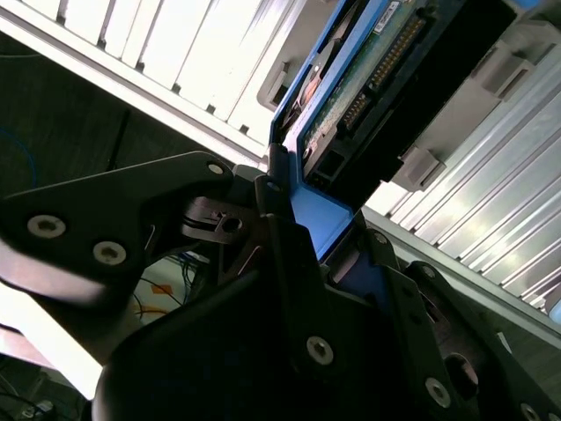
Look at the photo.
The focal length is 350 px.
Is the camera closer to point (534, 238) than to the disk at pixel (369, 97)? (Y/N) N
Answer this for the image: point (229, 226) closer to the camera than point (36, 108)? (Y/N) Y
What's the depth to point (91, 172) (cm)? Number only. 135.3
